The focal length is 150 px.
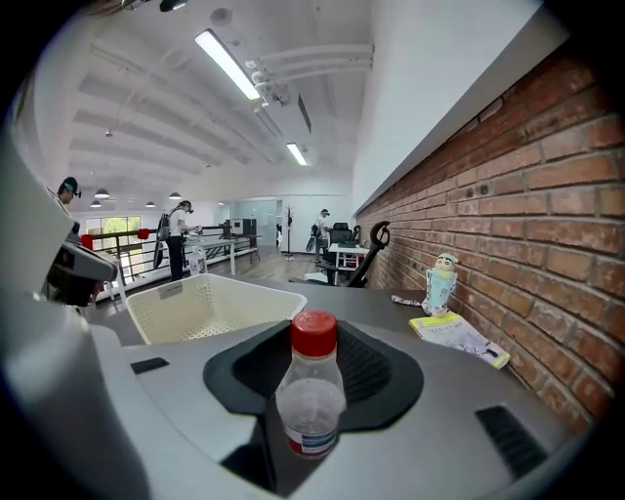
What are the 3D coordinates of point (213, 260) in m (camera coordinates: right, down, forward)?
(-2.888, 0.321, 3.738)

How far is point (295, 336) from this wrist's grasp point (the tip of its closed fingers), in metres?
0.019

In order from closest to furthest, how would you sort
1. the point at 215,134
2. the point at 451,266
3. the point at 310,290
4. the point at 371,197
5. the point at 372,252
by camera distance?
the point at 451,266, the point at 310,290, the point at 372,252, the point at 371,197, the point at 215,134

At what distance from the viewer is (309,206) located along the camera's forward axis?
16.513 feet

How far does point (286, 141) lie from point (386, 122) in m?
2.529

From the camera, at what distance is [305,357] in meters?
0.085

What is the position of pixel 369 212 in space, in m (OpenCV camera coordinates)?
(0.912, -0.607, 2.322)

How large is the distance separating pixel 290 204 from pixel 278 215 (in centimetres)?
59.5

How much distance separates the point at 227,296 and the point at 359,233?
337.3 centimetres

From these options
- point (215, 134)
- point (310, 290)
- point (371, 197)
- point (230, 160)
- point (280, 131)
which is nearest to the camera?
point (310, 290)

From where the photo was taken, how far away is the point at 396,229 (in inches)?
44.09

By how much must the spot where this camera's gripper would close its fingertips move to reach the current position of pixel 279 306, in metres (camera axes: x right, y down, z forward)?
(-0.073, 0.079, 0.216)

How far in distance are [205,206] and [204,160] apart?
1.668 m

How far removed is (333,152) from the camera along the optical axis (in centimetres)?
376.2

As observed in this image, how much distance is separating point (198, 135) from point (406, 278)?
205.01 inches

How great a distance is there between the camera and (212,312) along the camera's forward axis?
15.65 inches

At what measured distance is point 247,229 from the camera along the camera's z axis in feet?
13.522

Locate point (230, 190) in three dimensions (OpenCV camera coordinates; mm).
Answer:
(-3064, -2136, 4800)

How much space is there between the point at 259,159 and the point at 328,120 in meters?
3.381

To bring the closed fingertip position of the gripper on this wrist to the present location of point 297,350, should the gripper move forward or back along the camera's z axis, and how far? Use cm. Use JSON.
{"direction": "back", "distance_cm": 2.0}

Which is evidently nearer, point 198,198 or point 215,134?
point 215,134

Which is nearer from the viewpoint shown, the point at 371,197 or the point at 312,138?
the point at 371,197

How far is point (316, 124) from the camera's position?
2.568 m

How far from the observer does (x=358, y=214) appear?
376.4 cm

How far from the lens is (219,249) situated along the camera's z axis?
15.601 ft

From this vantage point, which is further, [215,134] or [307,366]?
[215,134]

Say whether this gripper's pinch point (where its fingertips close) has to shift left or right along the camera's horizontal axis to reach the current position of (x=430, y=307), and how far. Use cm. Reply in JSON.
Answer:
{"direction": "right", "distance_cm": 40.6}
